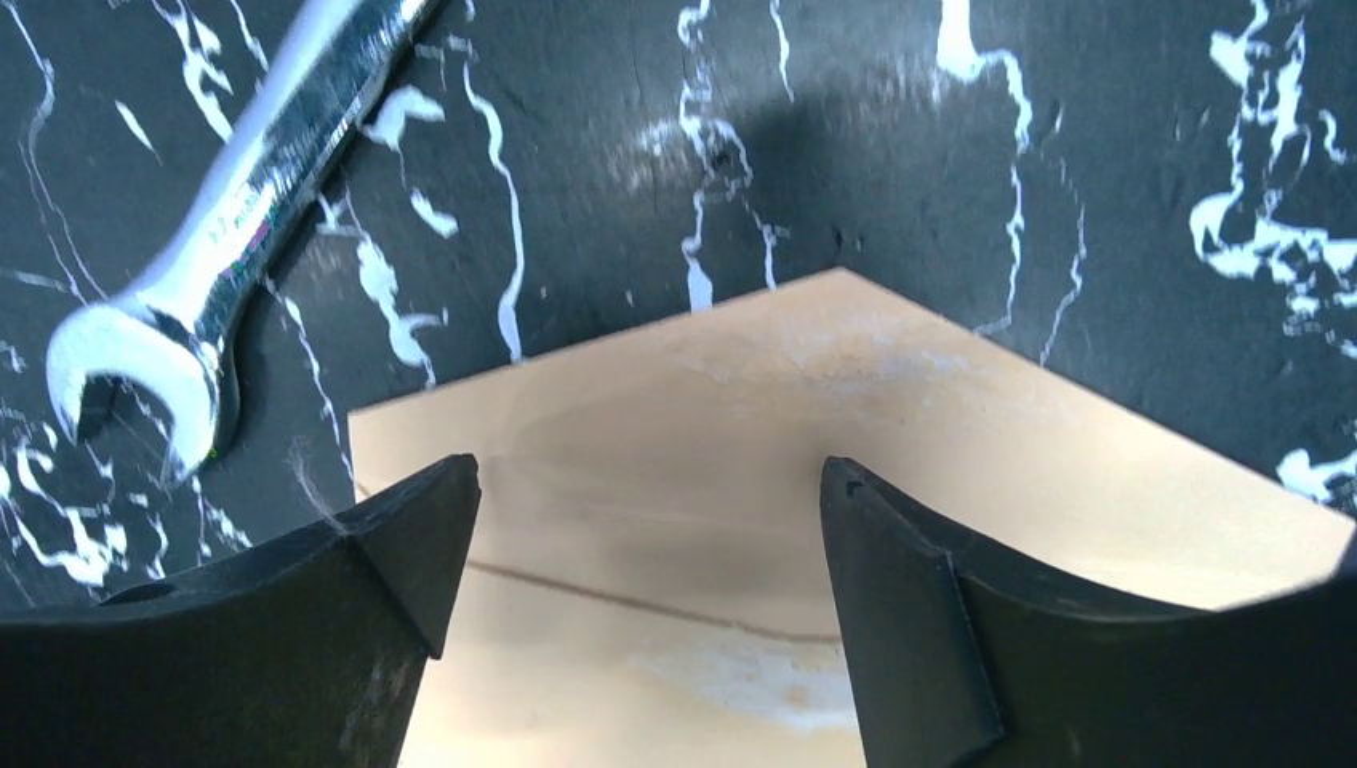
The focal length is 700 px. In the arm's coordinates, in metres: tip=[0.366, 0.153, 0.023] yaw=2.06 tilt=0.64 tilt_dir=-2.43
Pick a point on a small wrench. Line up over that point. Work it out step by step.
Small wrench: pixel (148, 336)
Going straight down, the gripper lands at: (651, 457)
Error right in the picture ~ -0.112 m
Error up in the picture ~ 0.028 m
Picture right, in the arm's axes = (cos(yaw), sin(yaw)) = (cos(2.06), sin(2.06)) = (-0.470, 0.883)
Picture up, in the arm's axes = (-sin(yaw), cos(yaw)) = (-0.883, -0.470)
Move = error right * picture right + error up * picture up = -0.112 * (-0.470, 0.883) + 0.028 * (-0.883, -0.470) = (0.028, -0.112) m
Target = tip + move = (0.366, 0.153) + (0.028, -0.112) = (0.394, 0.041) m
Distance to move = sqrt(0.028**2 + (-0.112)**2) = 0.115 m
Already lined up (within 0.02 m)? 0.115 >= 0.02, so no
